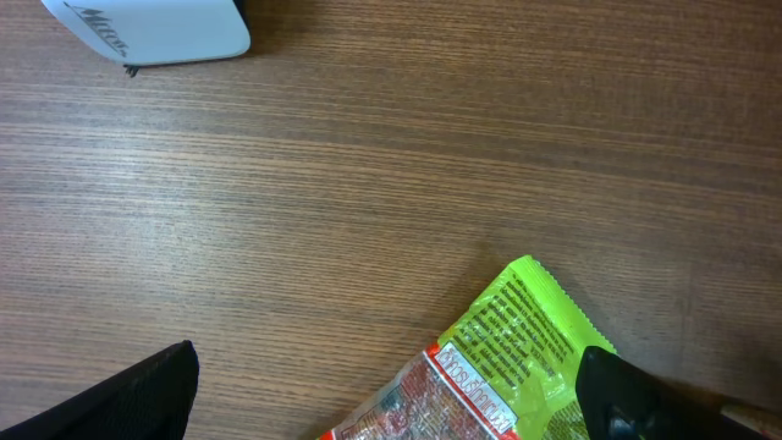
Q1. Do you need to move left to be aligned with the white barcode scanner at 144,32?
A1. Yes.

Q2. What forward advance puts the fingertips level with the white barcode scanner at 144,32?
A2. 0.159 m along the approach axis.

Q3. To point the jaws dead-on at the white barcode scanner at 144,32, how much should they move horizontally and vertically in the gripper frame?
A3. Go 0.131 m to the left and 0.075 m up.

